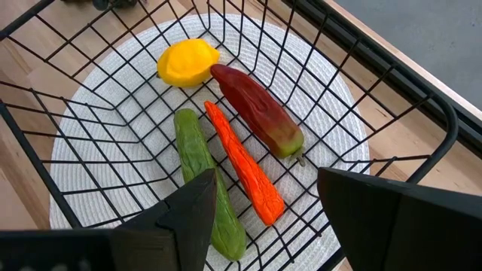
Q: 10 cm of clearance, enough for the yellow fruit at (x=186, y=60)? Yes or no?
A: Yes
